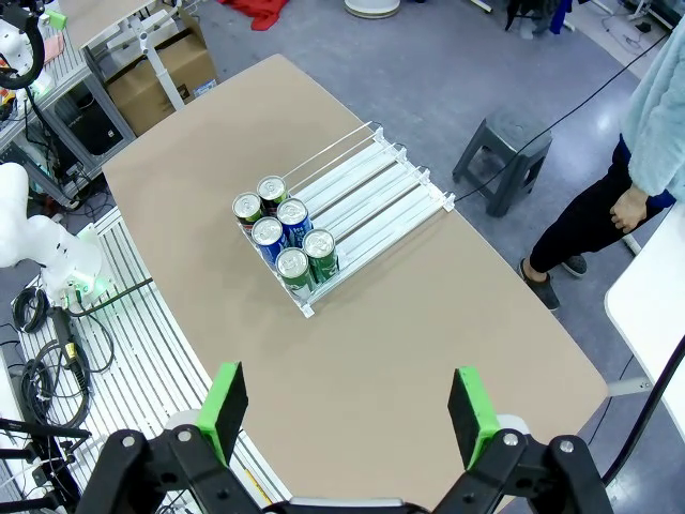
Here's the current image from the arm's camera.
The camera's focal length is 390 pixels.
distance from the surface at 75,67 to the surface at 12,304 is roughly 1.12 m
The direct distance between the surface at 384,88 and the surface at 420,114 works out to 0.27 m.
The distance between the lens and the surface at 468,108 is 1.99 m.
Going straight from the surface at 66,107 to the surface at 615,277 covers 3.18 m.
